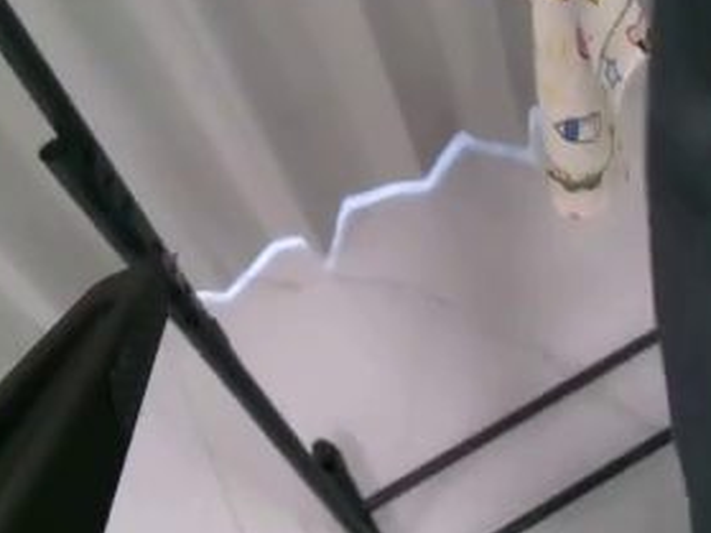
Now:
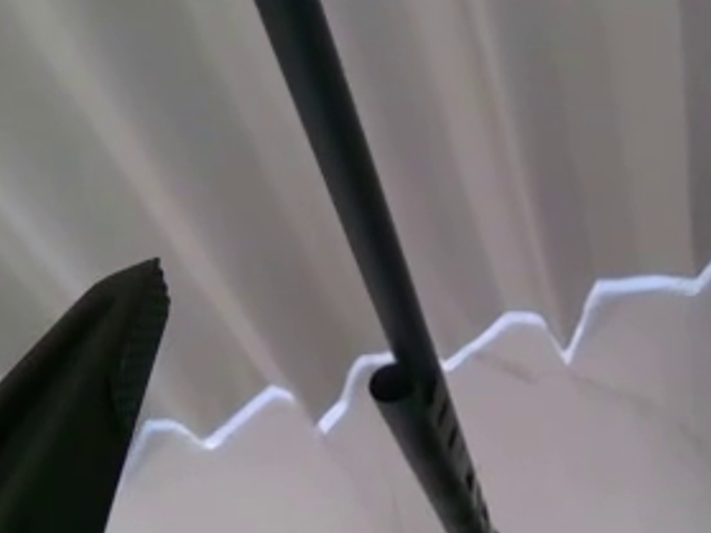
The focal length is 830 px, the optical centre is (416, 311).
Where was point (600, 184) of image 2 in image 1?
[319, 105]
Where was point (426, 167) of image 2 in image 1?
[159, 108]
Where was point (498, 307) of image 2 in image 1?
[263, 237]
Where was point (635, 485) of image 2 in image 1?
[398, 348]
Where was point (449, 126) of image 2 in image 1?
[170, 68]
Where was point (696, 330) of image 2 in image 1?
[432, 218]
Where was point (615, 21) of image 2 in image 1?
out of view
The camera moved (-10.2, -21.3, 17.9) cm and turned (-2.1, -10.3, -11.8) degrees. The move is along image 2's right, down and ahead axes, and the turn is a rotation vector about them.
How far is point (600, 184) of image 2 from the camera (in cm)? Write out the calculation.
Match in image 1: (319, 105)
Lens distortion: small
With the camera's turn undone = (319, 105) rotated by (2.1, 10.3, 11.8) degrees = (515, 72)
Parallax in y = 72 - 184 = -112 px
Pixels from centre = 72 - 311 = -239 px
Depth = (focal length · move down - pixels from centre · move ahead) / parallax = (830 · (-21.3) - (-239) · 17.9) / (-112) = (-17679 - (-4278.1)) / (-112) = -13400.9 / (-112) = 119.7 cm
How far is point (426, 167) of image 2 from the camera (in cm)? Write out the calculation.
Match in image 1: (159, 108)
Lens distortion: small
With the camera's turn undone = (159, 108) rotated by (2.1, 10.3, 11.8) degrees = (361, 51)
Parallax in y = 51 - 167 = -116 px
Pixels from centre = 51 - 311 = -260 px
Depth = (focal length · move down - pixels from centre · move ahead) / parallax = (830 · (-21.3) - (-260) · 17.9) / (-116) = (-17679 - (-4654)) / (-116) = -13025 / (-116) = 112.3 cm
